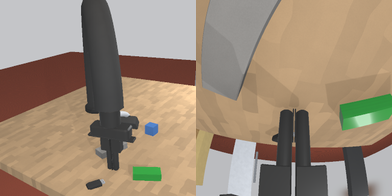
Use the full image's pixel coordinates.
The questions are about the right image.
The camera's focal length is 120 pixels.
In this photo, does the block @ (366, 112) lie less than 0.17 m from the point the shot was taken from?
yes
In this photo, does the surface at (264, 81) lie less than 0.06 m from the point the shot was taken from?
no
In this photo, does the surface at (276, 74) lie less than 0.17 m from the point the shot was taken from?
yes
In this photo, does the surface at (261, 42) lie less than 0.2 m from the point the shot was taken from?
yes
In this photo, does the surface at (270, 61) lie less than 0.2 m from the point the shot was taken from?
yes
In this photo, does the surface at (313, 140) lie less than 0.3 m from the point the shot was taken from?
yes
